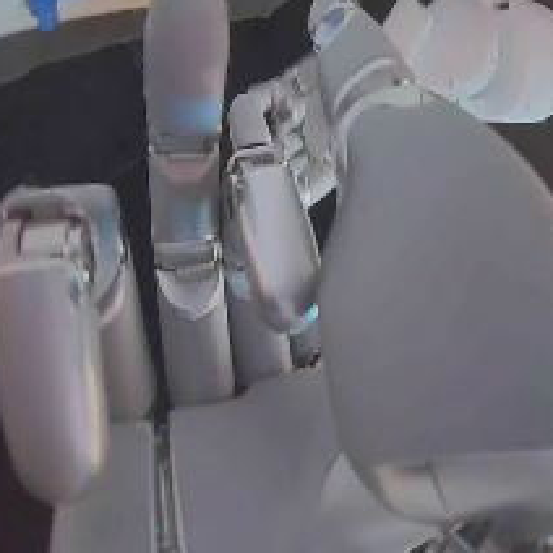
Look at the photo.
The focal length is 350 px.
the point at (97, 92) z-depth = 30.0 inches
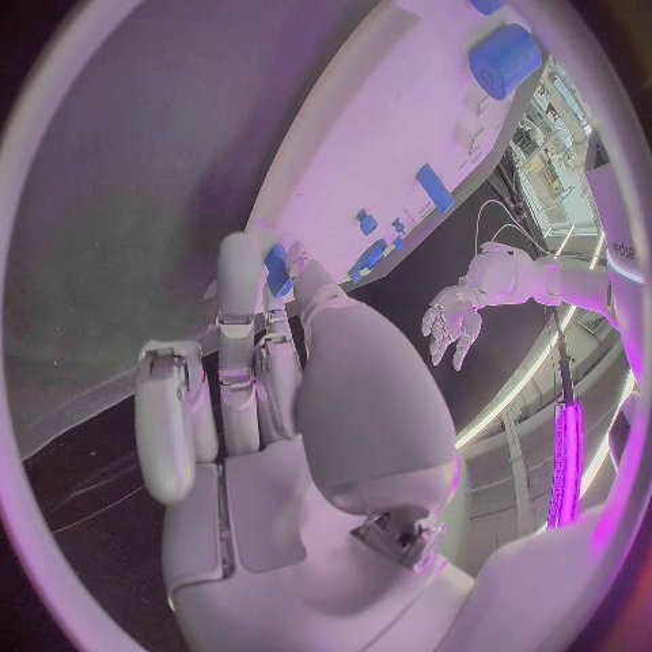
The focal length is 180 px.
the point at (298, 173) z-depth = 2.8 inches
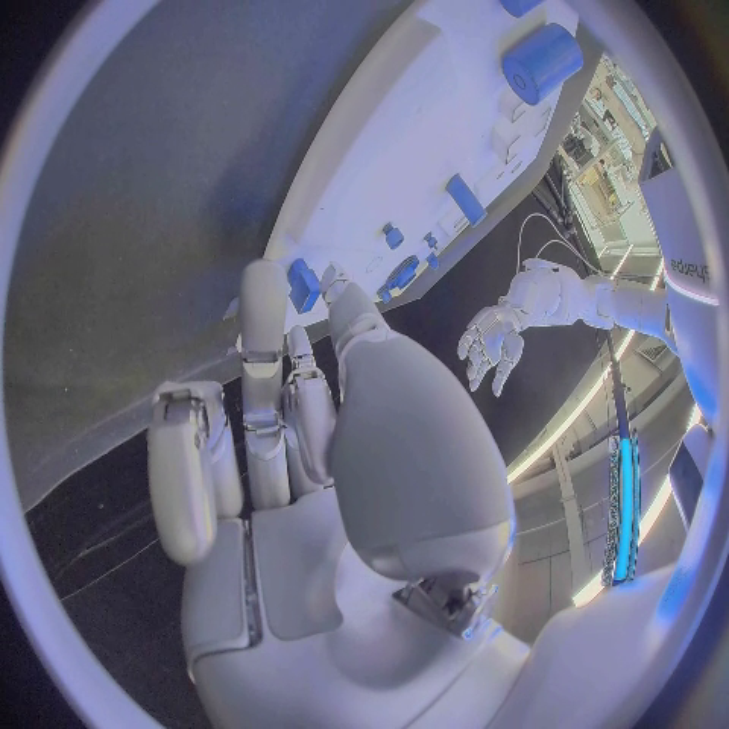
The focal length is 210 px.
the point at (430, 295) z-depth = 32.9 inches
